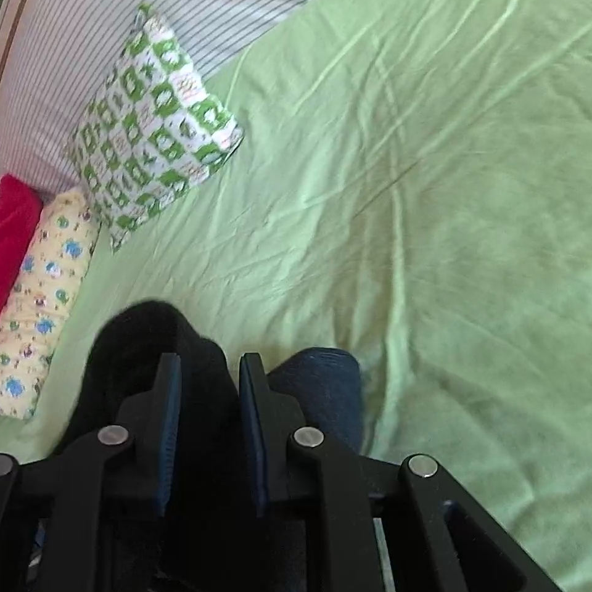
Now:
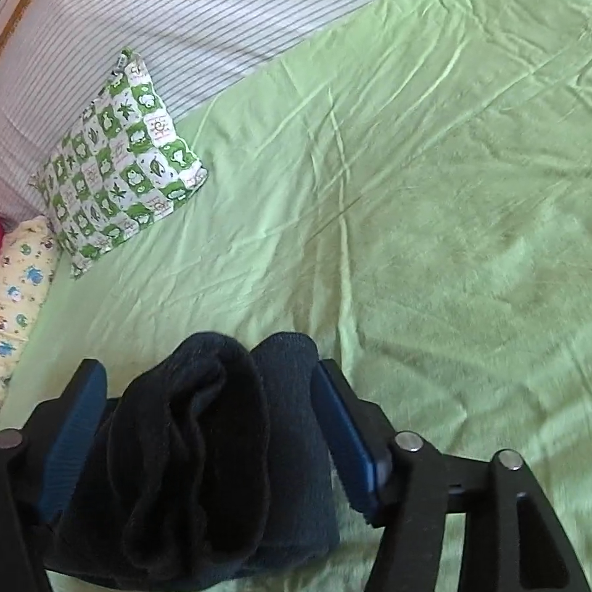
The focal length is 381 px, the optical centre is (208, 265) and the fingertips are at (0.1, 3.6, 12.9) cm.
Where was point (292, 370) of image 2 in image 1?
[324, 401]
